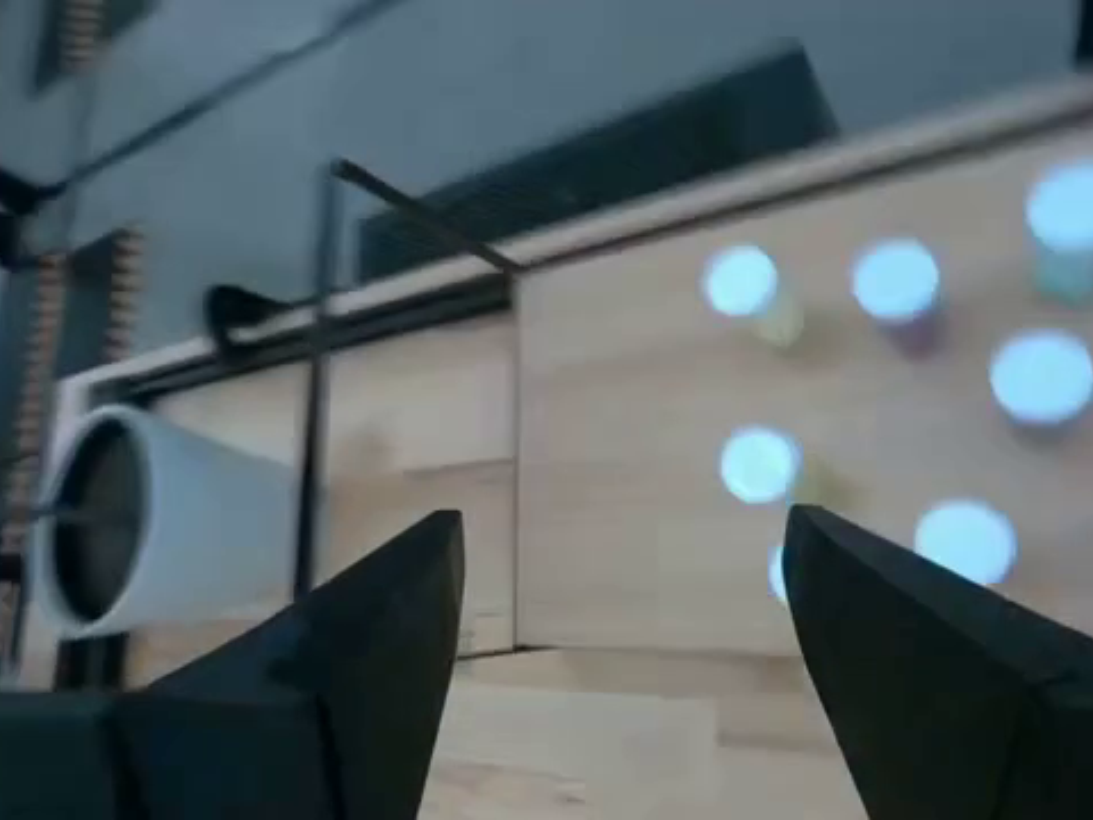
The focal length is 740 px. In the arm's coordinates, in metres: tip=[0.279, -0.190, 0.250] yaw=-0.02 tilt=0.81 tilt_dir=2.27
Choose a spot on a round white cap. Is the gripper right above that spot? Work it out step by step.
Round white cap: pixel (966, 538)
Spot straight below the gripper: (907, 567)
Error right in the picture ≈ 0.028 m
Error up in the picture ≈ 0.008 m
Picture right, in the arm's axes = (cos(yaw), sin(yaw)) = (cos(-0.02), sin(-0.02)) = (1.000, -0.020)
Picture up, in the arm's axes = (-sin(yaw), cos(yaw)) = (0.020, 1.000)
Move = error right * picture right + error up * picture up = 0.028 * (1.000, -0.020) + 0.008 * (0.020, 1.000) = (0.028, 0.007) m
Goal = tip + move = (0.279, -0.190) + (0.028, 0.007) = (0.307, -0.183) m
Distance to move = sqrt(0.028^2 + 0.007^2) = 0.029 m
Lined up (within 0.02 m)? 0.029 >= 0.02, so no
